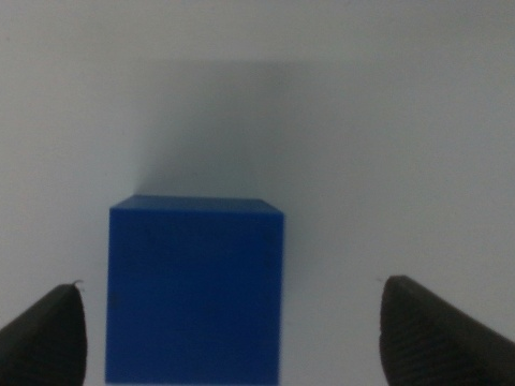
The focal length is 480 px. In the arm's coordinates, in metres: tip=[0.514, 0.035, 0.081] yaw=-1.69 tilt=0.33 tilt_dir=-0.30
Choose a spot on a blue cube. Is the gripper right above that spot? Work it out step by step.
Blue cube: pixel (195, 290)
Where the gripper would land: (227, 283)
Offset right in the picture: about -0.010 m
Offset up in the picture: about -0.001 m
Picture right, in the arm's axes = (cos(yaw), sin(yaw)) = (cos(-1.69), sin(-1.69)) = (-0.119, -0.993)
Picture up, in the arm's axes = (-sin(yaw), cos(yaw)) = (0.993, -0.119)
Move = offset right * picture right + offset up * picture up = -0.010 * (-0.119, -0.993) + (-0.001) * (0.993, -0.119) = (0.000, 0.010) m
New position = tip + move = (0.514, 0.035) + (0.000, 0.010) = (0.514, 0.045) m
Length of the move = sqrt(0.000^2 + 0.010^2) = 0.010 m
Lined up (within 0.02 m)? 0.010 < 0.02, so yes
